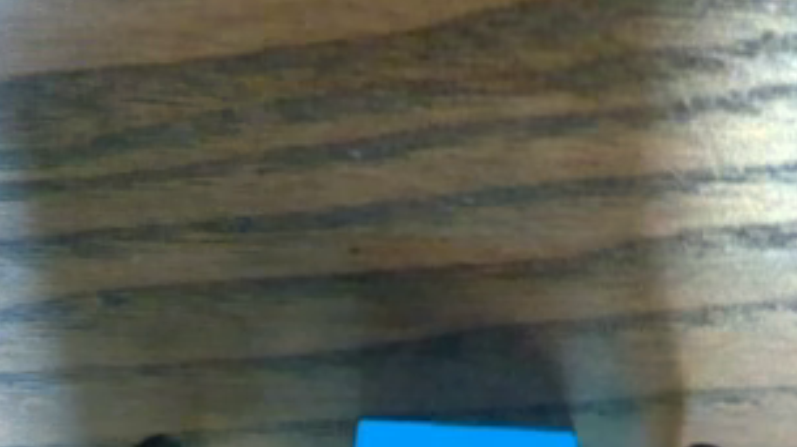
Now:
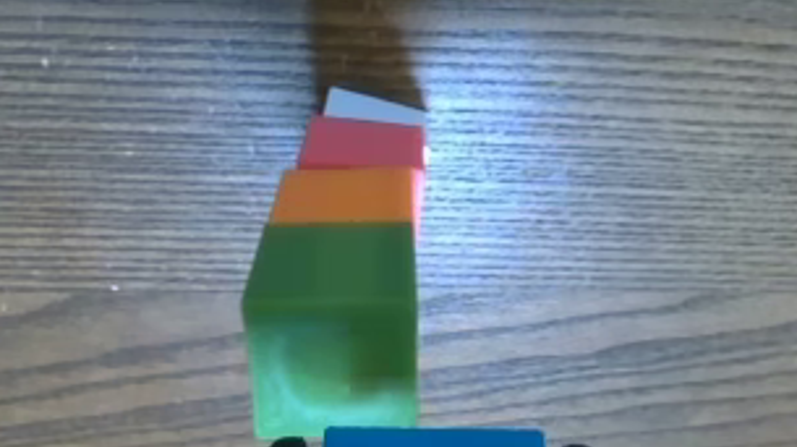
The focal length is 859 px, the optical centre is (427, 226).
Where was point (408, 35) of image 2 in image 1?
out of view
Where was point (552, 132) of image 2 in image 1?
out of view
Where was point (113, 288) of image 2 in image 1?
out of view
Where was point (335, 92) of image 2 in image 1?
out of view
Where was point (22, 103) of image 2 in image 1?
out of view
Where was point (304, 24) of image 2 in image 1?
out of view
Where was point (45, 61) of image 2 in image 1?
out of view
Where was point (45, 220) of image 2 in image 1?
out of view
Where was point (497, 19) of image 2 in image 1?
out of view
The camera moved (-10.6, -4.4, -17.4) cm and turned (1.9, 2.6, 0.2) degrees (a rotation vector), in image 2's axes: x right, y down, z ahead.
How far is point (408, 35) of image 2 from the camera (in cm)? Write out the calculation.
Match in image 1: out of view, so can't triangulate
Depth by eye ≈ 21.2 cm
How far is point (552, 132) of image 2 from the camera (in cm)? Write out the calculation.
Match in image 1: out of view, so can't triangulate
Depth by eye ≈ 22.4 cm
